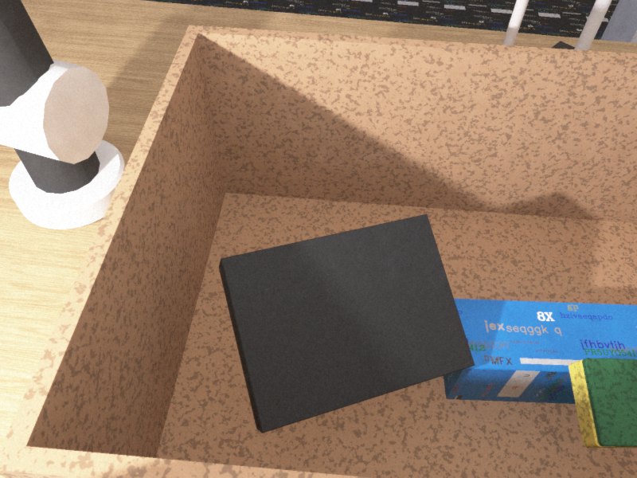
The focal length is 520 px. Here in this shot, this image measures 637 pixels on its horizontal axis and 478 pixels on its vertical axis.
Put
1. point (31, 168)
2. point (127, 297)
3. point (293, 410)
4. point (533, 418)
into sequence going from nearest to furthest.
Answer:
1. point (127, 297)
2. point (293, 410)
3. point (533, 418)
4. point (31, 168)

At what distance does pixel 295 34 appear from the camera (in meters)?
0.489

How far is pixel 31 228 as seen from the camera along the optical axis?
0.619 m

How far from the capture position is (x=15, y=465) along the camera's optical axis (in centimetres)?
24.8

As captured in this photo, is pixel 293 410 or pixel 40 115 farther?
pixel 40 115

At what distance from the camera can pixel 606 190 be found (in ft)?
1.978

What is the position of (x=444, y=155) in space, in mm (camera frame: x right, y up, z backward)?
(141, 93, -581)

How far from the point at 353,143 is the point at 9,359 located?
1.365 feet

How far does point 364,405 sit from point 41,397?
0.300 m

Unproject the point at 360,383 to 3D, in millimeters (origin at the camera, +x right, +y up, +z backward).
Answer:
(33, -113, -408)

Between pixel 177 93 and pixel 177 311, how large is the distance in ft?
0.647

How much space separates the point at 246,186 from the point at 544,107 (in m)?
0.345

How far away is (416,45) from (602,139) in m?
0.229

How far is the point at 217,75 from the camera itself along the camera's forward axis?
1.714 feet

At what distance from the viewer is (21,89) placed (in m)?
0.495

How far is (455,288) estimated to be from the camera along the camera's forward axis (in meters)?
0.575

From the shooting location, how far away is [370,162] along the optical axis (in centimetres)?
59.8

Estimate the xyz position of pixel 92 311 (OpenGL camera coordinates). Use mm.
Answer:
(-136, -43, -314)

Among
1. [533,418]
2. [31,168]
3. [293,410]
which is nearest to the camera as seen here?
[293,410]

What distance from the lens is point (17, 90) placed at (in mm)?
495

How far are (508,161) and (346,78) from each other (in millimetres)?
208

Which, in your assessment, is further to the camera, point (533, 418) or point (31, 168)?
point (31, 168)
